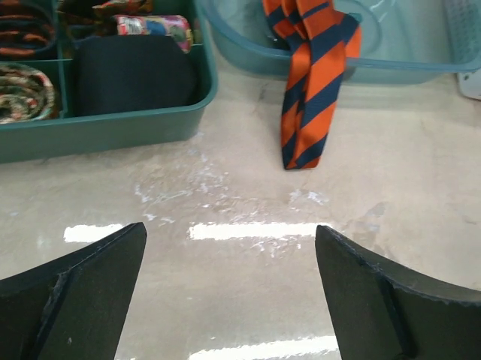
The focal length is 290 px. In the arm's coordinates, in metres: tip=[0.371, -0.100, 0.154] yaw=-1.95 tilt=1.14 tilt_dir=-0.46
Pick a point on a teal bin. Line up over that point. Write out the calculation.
Teal bin: pixel (65, 135)
Spot straight below the gripper: (206, 249)
Offset right in the image ≈ -0.117 m
Offset up in the image ≈ 0.080 m
Image right, in the arm's axes = (cos(yaw), sin(yaw)) = (cos(-1.95), sin(-1.95)) = (-0.370, -0.929)
Image up, in the arm's axes = (-sin(yaw), cos(yaw)) = (0.929, -0.370)
Move = offset right × image right + offset up × image up = -0.117 × (-0.370, -0.929) + 0.080 × (0.929, -0.370) = (0.118, 0.079) m
Goal = tip + move = (0.371, -0.100) + (0.118, 0.079) = (0.489, -0.021) m
Distance to move = √(0.118² + 0.079²) = 0.142 m
Lined up before moving (within 0.02 m)? 0.142 ≥ 0.02, so no
